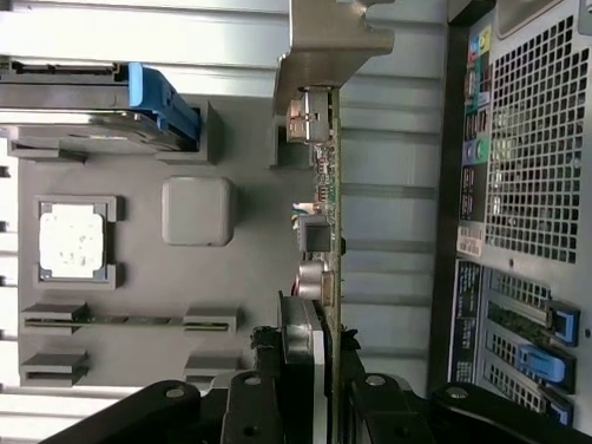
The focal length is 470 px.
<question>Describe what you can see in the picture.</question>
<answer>A black gripper holds an expansion card with a metal bracket above a grey tray of computer parts, with the ports and mesh panel of a computer case on the right.</answer>
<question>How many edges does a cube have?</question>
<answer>Twelve edges</answer>
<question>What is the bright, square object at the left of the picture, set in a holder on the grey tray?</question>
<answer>A computer processor</answer>
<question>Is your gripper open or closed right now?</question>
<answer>It is closed around the edge of a circuit board.</answer>
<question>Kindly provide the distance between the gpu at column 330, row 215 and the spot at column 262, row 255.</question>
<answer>19 cm</answer>
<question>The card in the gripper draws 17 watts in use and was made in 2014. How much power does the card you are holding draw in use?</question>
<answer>The card draws 17 watts in use.</answer>
